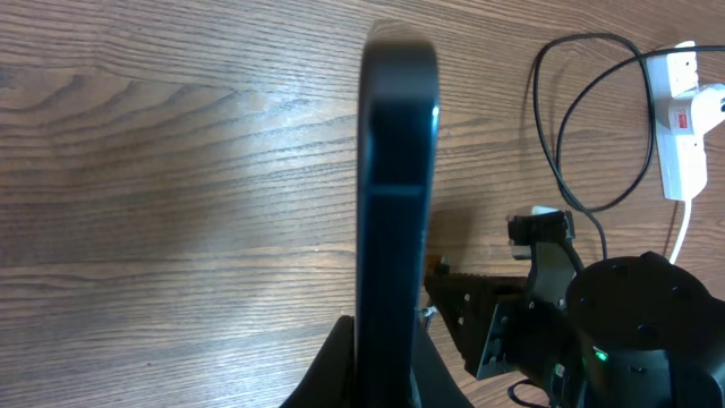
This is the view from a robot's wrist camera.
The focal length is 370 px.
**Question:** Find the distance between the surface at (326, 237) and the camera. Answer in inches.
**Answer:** 12 inches

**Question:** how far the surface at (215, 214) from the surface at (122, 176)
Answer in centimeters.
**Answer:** 7 centimeters

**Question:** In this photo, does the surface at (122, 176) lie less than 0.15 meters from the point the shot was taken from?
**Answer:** No

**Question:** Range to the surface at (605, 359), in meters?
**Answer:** 0.18 meters

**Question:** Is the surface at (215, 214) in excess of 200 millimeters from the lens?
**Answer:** Yes

